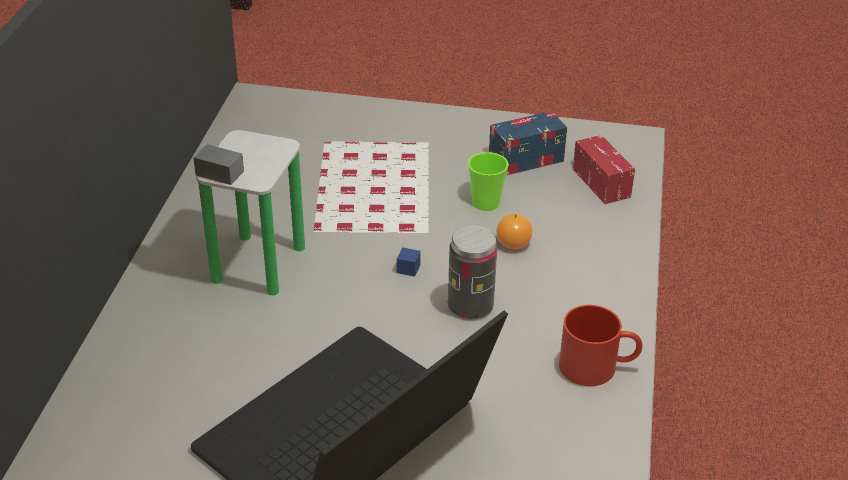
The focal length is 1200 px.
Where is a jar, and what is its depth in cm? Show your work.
Pixel: (472, 272)
Edges: (470, 318), (473, 226)
Span in the image = √((473 − 470)² + (318 − 226)²) = 92 px
Actual span ≈ 15.7 cm
Depth = focal length × actual span / span in the image = 1200 × 15.7 / 92 = 204.8 cm
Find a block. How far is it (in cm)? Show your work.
Pixel: (218, 164)
Edges: (193, 157), (243, 171)
Span in the image = √((243 − 193)² + (171 − 157)²) = 52 px
Actual span ≈ 8.2 cm
Depth = focal length × actual span / span in the image = 1200 × 8.2 / 52 = 189.2 cm
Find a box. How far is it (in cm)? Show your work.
Pixel: (529, 141)
Edges: (490, 151), (566, 134)
Span in the image = √((566 − 490)² + (151 − 134)²) = 78 px
Actual span ≈ 15.2 cm
Depth = focal length × actual span / span in the image = 1200 × 15.2 / 78 = 233.8 cm
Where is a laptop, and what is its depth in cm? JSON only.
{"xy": [340, 400], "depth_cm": 184.4}
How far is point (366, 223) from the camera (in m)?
2.214
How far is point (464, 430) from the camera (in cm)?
181.6
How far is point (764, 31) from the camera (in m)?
4.079
